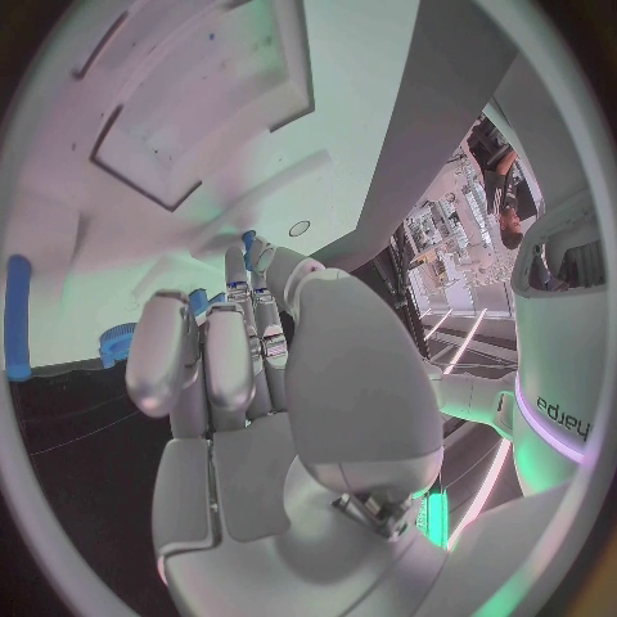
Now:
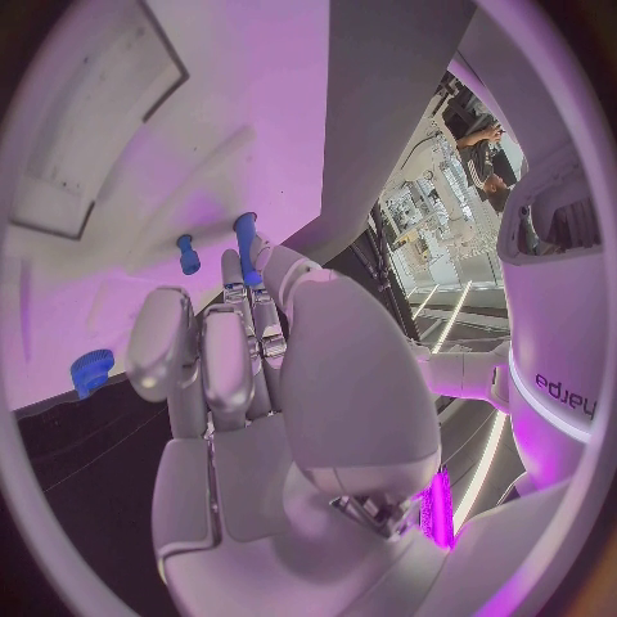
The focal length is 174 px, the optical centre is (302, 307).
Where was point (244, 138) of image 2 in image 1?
[320, 160]
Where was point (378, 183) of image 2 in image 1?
[408, 206]
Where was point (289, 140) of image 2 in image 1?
[350, 167]
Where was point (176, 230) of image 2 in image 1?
[244, 226]
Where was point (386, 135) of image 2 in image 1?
[422, 168]
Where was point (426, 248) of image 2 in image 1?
[443, 271]
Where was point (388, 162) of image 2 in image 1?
[420, 189]
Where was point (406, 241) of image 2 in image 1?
[424, 261]
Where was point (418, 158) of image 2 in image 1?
[441, 180]
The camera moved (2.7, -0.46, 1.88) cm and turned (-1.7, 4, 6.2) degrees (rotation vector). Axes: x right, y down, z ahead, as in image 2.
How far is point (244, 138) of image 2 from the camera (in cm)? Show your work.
Match in image 1: (320, 160)
Lens distortion: too large to triangulate
Depth by eye ≈ 7.3 cm
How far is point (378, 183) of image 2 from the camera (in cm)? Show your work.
Match in image 1: (408, 206)
Lens distortion: too large to triangulate
Depth by eye ≈ 24.5 cm
